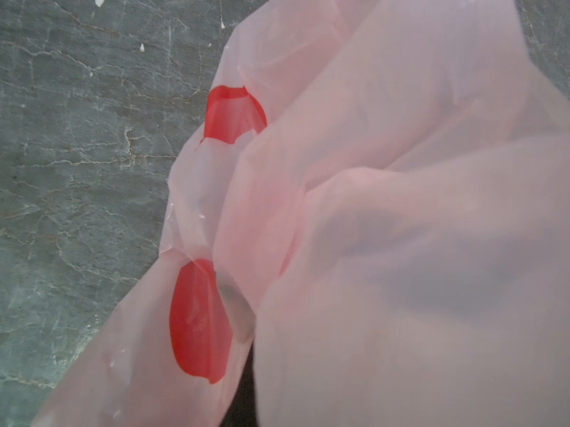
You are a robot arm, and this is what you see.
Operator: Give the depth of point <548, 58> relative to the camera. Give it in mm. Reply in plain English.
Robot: The distance between the lens and point <548, 58> is 278 mm.
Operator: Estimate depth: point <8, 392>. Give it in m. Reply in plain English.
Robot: In this image, the depth of point <8, 392> is roughly 0.116 m.
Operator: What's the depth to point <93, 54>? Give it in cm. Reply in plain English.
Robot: The distance between the lens and point <93, 54> is 12.9 cm.
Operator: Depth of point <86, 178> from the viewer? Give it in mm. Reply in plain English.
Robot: Relative to the camera, point <86, 178> sits at a depth of 128 mm.
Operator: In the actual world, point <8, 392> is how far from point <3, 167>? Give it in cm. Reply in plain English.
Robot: Point <8, 392> and point <3, 167> sit about 10.6 cm from each other.
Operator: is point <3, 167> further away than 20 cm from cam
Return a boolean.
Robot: false
